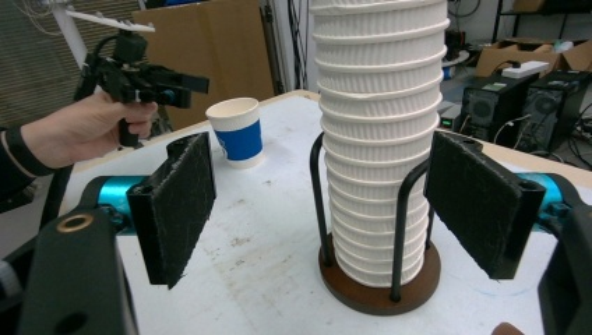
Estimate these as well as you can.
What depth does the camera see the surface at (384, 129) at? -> approximately 6.9in
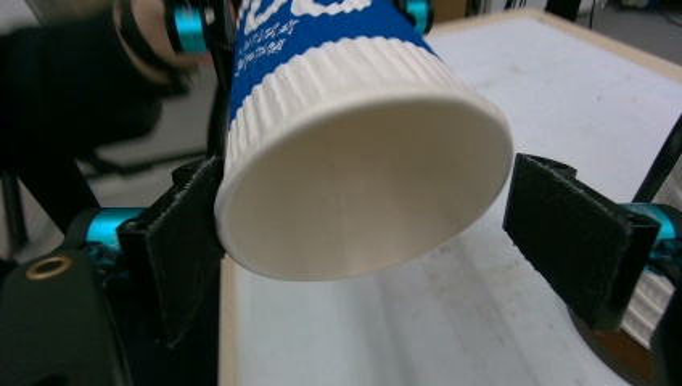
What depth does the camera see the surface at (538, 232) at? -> approximately 3.5in
